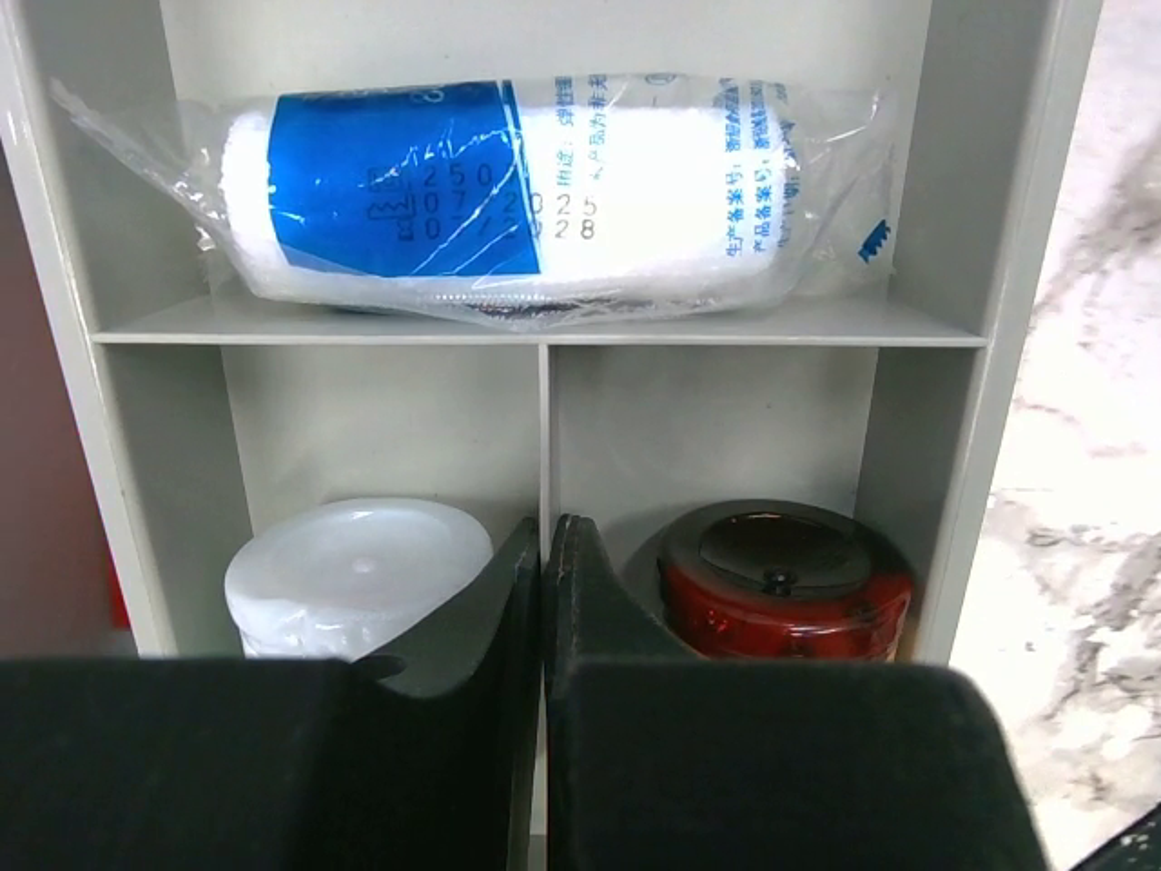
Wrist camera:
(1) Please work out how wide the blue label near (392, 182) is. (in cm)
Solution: 3.9 cm
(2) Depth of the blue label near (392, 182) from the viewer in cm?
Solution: 10.7 cm
